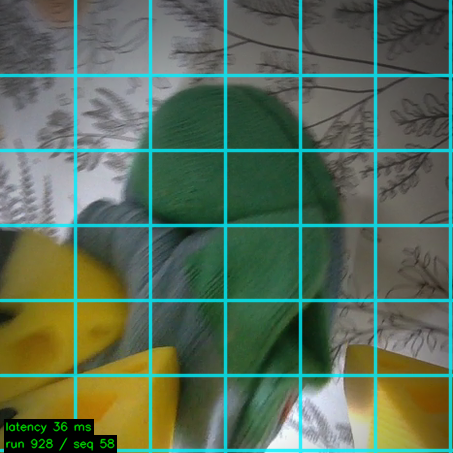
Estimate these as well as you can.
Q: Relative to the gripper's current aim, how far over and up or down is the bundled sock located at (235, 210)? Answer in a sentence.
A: Go 7 millimeters left and 28 millimeters up.
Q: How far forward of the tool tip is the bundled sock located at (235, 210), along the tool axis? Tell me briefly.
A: The bundled sock located at (235, 210): 31 millimeters.
